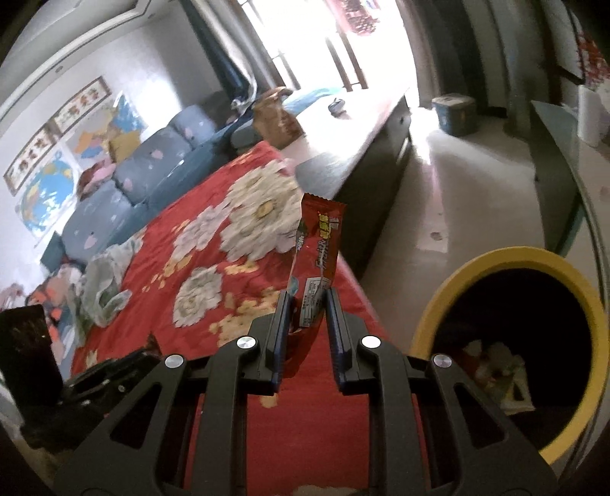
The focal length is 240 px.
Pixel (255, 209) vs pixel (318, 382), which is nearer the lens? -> Pixel (318, 382)
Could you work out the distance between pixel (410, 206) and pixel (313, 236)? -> 1069 mm
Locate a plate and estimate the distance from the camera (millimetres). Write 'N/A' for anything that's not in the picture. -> N/A
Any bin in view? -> Yes
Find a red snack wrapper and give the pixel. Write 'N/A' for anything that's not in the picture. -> (318, 245)
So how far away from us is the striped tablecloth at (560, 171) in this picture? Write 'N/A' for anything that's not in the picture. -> N/A
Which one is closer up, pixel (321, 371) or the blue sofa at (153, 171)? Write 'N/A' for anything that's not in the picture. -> Pixel (321, 371)
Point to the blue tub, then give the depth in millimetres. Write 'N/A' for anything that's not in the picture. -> (455, 115), 1159 mm
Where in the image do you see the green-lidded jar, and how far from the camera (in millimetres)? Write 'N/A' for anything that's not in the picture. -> N/A
